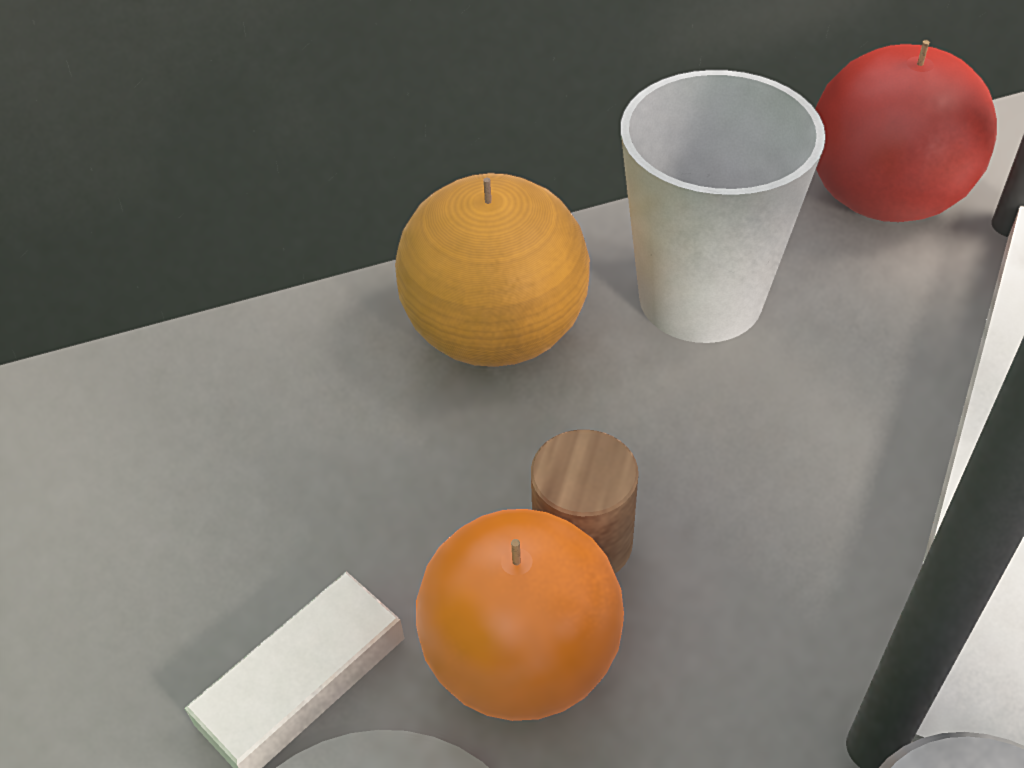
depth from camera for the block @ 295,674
The camera is 36.2 cm from the block @ 295,674.
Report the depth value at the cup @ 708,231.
The depth is 41.2 cm.
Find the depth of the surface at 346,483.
The depth is 42.8 cm.
